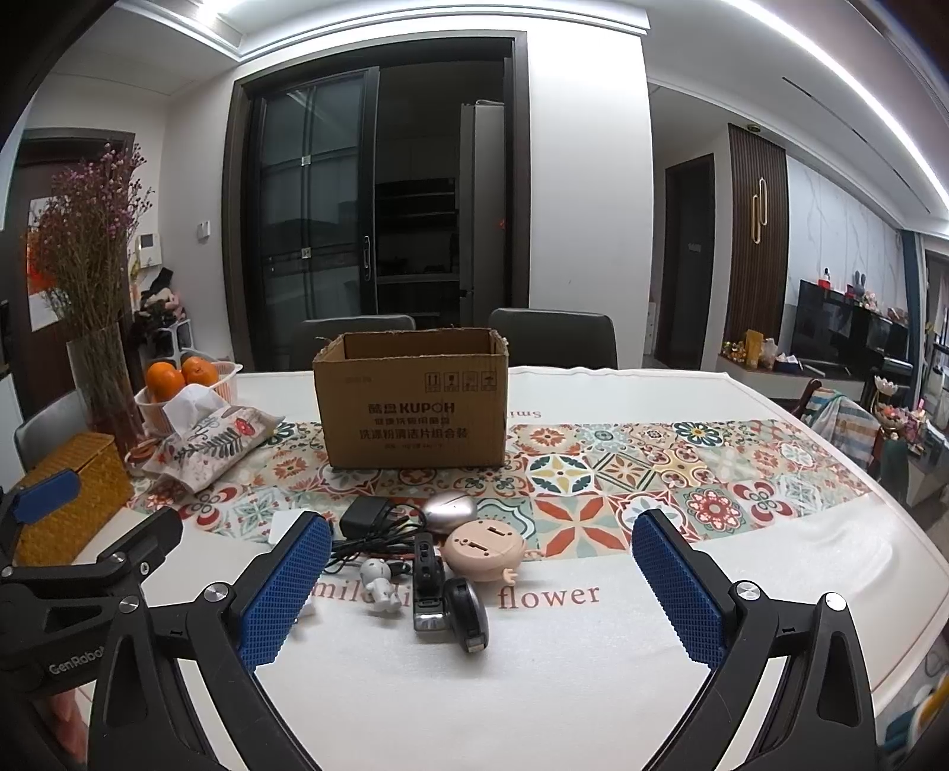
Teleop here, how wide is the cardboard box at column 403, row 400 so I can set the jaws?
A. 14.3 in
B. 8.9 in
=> B. 8.9 in
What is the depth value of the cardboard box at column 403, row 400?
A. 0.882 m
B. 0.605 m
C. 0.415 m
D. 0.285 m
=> C. 0.415 m
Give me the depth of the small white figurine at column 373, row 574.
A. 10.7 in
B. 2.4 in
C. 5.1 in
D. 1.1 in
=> A. 10.7 in
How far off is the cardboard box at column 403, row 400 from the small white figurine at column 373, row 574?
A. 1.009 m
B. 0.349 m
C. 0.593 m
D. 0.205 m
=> D. 0.205 m
